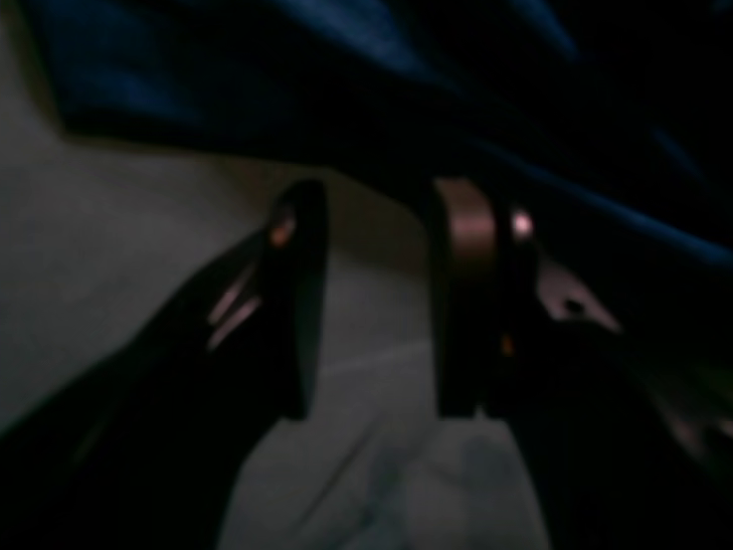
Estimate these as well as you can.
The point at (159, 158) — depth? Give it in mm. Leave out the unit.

185

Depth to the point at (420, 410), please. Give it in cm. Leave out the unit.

16.0

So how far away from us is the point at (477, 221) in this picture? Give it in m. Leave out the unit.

0.092

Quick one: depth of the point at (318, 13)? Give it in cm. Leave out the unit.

16.9

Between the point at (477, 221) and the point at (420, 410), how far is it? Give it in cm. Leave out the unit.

8.4

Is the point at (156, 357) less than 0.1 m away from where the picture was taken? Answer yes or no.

Yes.

